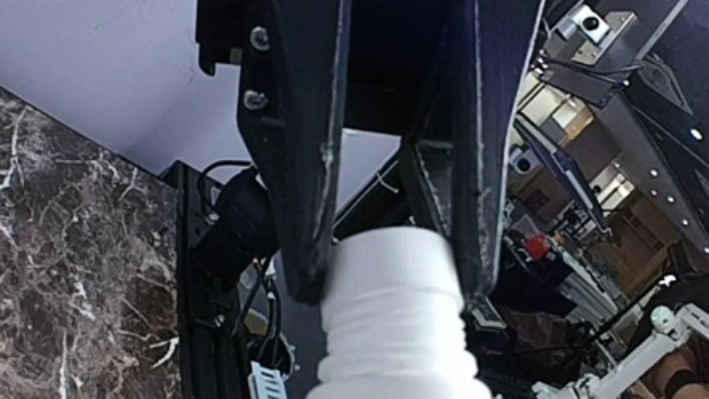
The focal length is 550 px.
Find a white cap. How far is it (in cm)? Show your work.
Position in the image: (394, 257)
Edges: (330, 273), (454, 267)
Size in the image = sqrt((454 - 330)^2 + (273 - 267)^2) = 124 px
Actual size: about 2.3 cm
Depth = focal length * actual size / size in the image = 550 * 2.3 / 124 = 10.2 cm
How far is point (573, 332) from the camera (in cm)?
374.7
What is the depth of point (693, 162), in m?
5.11
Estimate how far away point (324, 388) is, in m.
0.09
